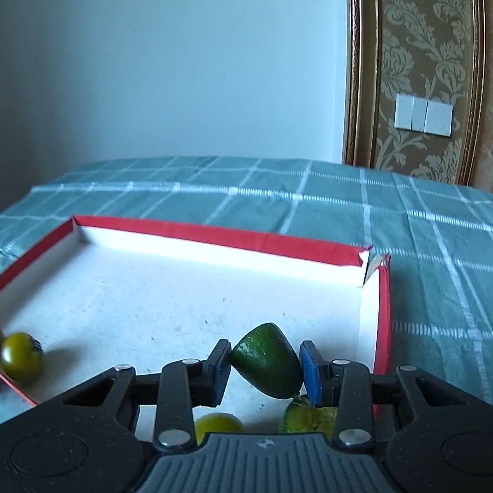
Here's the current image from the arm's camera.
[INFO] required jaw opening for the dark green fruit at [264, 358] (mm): 24
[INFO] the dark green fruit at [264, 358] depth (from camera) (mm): 124
